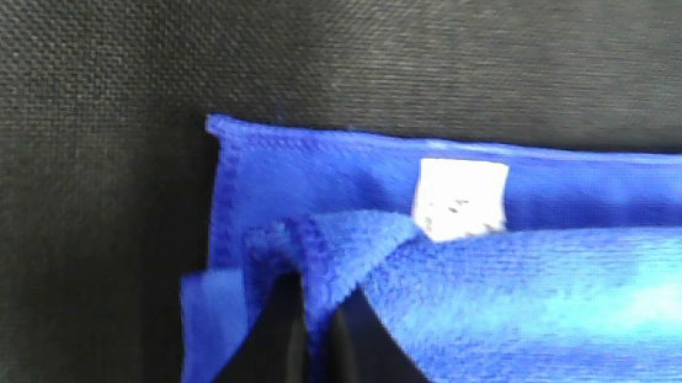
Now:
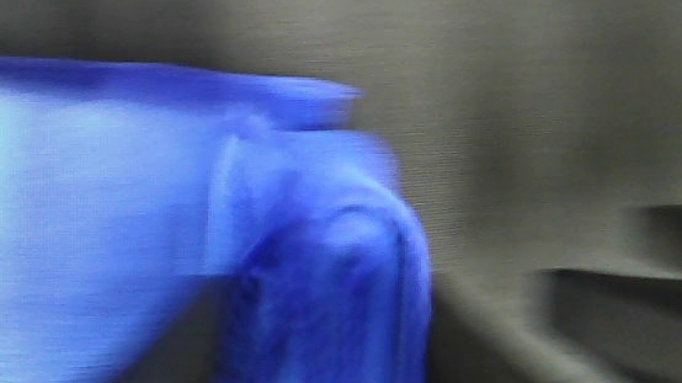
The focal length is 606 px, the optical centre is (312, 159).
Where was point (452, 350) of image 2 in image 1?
on the gripper
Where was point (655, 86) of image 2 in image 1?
out of view
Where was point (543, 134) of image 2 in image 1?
out of view
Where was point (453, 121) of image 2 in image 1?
out of view
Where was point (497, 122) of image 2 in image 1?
out of view
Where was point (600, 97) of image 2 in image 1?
out of view
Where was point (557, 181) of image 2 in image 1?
out of view
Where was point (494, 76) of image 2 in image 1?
out of view
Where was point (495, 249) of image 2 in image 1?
out of view
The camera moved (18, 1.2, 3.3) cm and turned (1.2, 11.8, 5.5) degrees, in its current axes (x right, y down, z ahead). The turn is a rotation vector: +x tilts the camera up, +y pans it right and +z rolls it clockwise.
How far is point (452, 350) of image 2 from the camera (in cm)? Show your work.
Same point in image 1: it moves with the camera, so can't triangulate
Estimated depth ≈ 8.8 cm
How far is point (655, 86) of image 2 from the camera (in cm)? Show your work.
Same point in image 1: out of view, so can't triangulate
Estimated depth ≈ 33.9 cm
